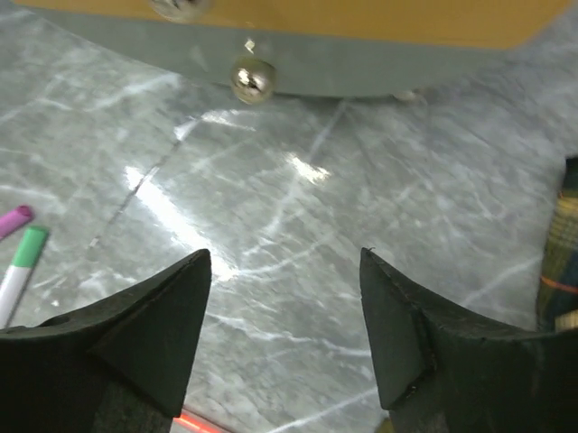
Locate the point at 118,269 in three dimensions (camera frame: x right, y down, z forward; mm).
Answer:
(-128, 40, 256)

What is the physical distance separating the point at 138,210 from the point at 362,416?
0.674 ft

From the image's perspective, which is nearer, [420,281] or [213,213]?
[420,281]

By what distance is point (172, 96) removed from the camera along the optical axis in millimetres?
251

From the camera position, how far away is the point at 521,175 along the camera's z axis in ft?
0.691

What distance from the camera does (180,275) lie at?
0.369 feet

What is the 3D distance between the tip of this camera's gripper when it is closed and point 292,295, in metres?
0.091

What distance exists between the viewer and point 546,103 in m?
0.209

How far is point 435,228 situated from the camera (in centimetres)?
21.9

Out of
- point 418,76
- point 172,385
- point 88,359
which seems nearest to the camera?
point 88,359

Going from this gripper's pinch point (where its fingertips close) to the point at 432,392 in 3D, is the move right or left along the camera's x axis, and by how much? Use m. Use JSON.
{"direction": "right", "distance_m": 0.032}

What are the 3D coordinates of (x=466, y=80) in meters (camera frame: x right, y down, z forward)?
(0.105, -0.083, 0.217)

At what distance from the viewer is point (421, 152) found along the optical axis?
0.221 metres

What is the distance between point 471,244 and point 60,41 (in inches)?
12.91

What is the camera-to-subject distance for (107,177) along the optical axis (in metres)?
0.259

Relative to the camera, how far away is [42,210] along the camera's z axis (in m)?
0.268

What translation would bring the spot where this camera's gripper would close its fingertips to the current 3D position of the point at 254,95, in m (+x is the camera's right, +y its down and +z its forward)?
(-0.015, -0.078, 0.027)

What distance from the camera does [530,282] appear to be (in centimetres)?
20.8

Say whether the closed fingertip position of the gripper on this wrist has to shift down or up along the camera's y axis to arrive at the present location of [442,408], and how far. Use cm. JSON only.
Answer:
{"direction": "down", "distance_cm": 1.9}

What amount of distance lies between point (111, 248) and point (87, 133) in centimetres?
8.8

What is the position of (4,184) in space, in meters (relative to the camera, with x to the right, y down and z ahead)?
(-0.227, -0.024, 0.274)

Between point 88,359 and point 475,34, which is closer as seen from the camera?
point 88,359

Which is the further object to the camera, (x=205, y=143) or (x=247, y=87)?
(x=205, y=143)

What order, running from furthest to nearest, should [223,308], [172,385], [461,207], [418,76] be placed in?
[223,308]
[461,207]
[418,76]
[172,385]

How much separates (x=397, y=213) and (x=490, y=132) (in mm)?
74

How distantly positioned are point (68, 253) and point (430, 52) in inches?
10.71

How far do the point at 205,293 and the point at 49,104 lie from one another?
23.0cm
